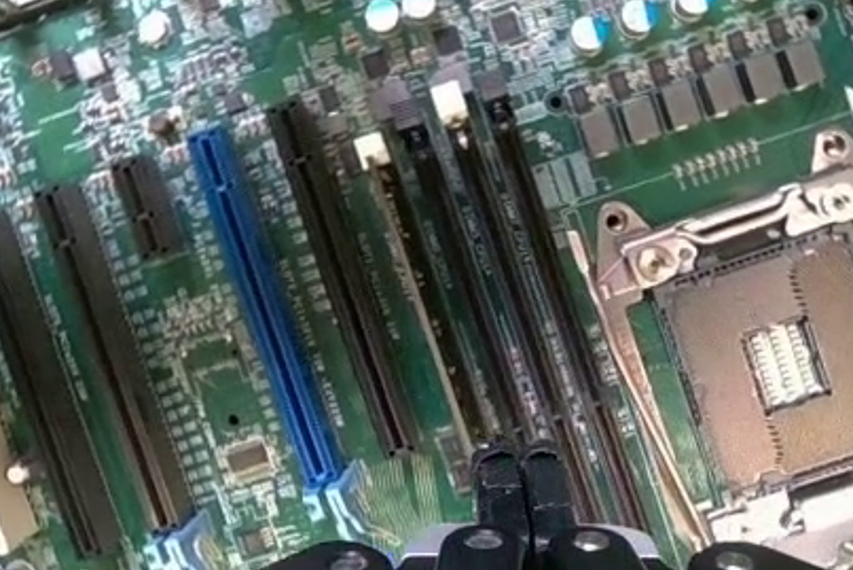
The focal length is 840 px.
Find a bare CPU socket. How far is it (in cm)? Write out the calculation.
Position in the image: (784, 361)
Edge pixels: (749, 257), (822, 474)
Size in pixels = √((822 − 749)² + (474 − 257)²) = 229 px
Actual size ≈ 5.6 cm
Distance from the camera = focal length × actual size / size in pixels = 840 × 5.6 / 229 = 20.5 cm
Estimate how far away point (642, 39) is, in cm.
20.3
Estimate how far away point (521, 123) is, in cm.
20.5
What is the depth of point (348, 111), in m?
0.206
